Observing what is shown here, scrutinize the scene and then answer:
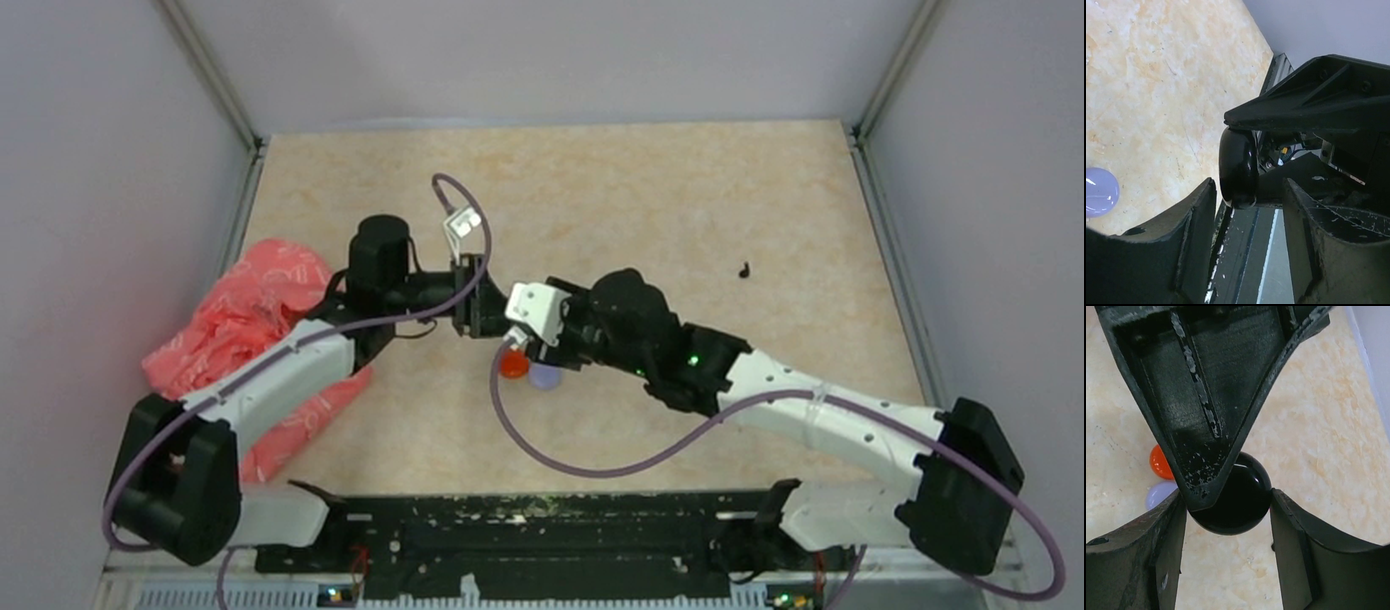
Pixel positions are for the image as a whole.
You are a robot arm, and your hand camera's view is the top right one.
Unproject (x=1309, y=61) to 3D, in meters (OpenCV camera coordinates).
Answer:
(0.046, -0.059, 0.157)

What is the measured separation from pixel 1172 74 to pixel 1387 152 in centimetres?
32.4

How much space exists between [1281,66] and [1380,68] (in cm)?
62.0

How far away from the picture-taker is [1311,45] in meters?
0.701

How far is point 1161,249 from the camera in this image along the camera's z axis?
0.064 metres

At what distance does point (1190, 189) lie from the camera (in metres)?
0.363

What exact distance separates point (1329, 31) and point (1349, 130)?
2.134ft

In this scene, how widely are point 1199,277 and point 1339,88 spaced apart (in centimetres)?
12.3

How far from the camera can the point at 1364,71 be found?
0.443 feet

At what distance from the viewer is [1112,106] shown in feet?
0.972

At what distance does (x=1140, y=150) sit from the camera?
31.3 centimetres

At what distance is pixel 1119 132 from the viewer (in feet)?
0.974

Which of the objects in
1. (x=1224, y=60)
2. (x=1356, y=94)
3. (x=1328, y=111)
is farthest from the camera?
(x=1224, y=60)

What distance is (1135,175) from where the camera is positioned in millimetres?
301

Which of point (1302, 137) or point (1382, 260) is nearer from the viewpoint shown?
point (1382, 260)

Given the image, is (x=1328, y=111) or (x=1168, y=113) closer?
(x=1328, y=111)

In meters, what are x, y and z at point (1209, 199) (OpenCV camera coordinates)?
(-0.014, 0.024, 0.126)
